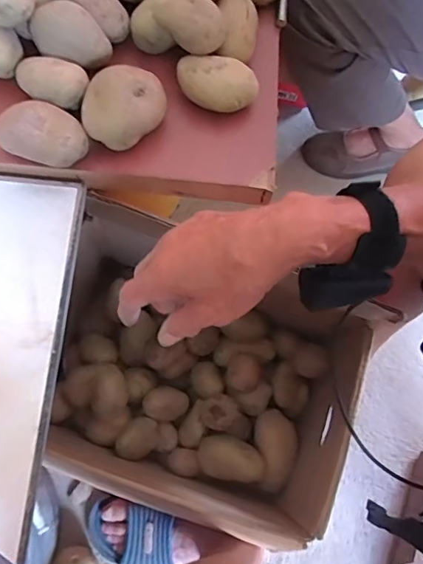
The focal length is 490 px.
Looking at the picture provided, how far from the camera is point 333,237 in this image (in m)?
0.321

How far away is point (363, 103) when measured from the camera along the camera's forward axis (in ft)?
2.521

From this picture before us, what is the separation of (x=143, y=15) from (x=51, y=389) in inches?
14.11

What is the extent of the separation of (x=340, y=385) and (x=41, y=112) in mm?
456

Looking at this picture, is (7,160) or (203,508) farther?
(203,508)

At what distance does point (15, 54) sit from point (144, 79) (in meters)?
0.133

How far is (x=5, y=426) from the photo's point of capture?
1.365ft

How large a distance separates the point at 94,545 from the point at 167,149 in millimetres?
603

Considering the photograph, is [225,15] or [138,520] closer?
[225,15]

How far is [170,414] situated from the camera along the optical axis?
72.3 centimetres

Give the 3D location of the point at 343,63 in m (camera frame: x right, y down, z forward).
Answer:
(0.187, -0.309, 0.675)

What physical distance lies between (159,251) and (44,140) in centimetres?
16.2

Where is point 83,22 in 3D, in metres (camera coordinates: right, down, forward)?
(-0.118, -0.240, 0.449)

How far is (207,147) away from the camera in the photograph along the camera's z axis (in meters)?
0.485

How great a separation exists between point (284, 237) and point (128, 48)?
0.305 m

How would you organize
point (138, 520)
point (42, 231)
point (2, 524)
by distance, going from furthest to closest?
point (138, 520)
point (42, 231)
point (2, 524)

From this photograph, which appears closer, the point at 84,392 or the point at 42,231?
the point at 42,231

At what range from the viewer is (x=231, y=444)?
0.686m

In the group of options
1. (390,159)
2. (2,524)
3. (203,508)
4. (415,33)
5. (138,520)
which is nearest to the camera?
(2,524)

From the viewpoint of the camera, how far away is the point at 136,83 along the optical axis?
16.91 inches

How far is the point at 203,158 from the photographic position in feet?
1.583

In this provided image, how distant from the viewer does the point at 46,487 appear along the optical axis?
0.733 meters

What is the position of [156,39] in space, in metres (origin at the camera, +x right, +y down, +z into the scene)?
(-0.054, -0.240, 0.478)
